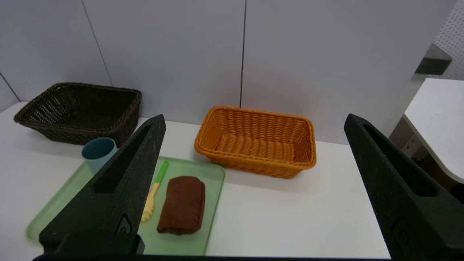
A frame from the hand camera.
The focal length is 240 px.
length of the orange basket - 0.295 meters
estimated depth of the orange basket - 0.696 meters
